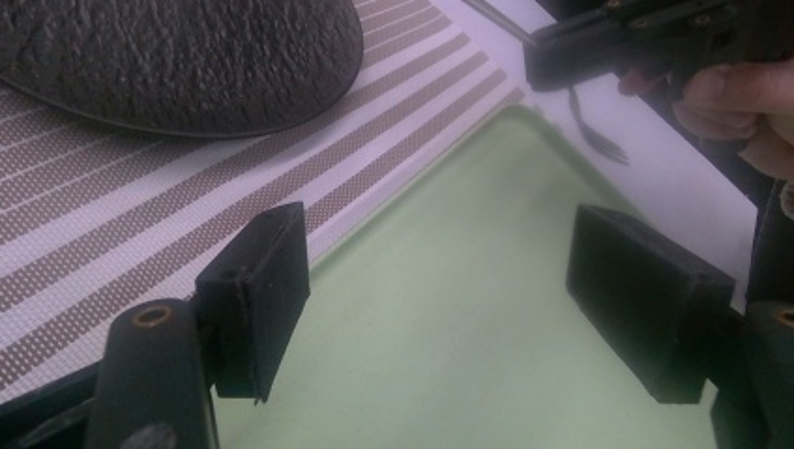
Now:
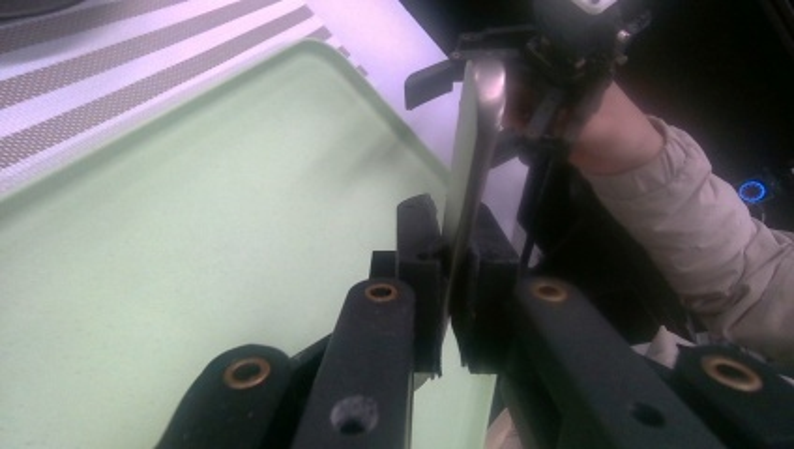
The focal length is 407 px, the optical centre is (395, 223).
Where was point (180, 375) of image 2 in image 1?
out of view
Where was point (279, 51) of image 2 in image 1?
[485, 120]
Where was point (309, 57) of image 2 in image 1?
[510, 122]
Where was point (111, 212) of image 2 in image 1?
[358, 292]
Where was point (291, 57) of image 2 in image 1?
[492, 123]
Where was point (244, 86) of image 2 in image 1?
[455, 159]
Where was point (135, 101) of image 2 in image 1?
[370, 183]
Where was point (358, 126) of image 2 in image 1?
[560, 189]
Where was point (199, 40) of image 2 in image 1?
[415, 117]
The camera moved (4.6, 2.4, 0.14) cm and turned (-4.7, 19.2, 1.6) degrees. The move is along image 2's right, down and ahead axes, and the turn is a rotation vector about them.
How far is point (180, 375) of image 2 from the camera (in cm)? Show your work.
In image 1: out of view, so can't triangulate
Estimated depth ≈ 17.0 cm
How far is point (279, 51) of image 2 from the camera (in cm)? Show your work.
In image 1: (485, 120)
Lens distortion: small
Corrected for the turn = (485, 120) rotated by (4.7, -19.2, -1.6) degrees = (344, 85)
Shift in x = 344 - 279 = 65 px
Pixels from centre = 344 - 395 = -51 px
Depth = (focal length * move right - pixels from centre * move ahead) / shift = (407 * 4.6 - (-51) * 0.14) / 65 = (1872.2 - (-7.14)) / 65 = 1879.34 / 65 = 28.9 cm
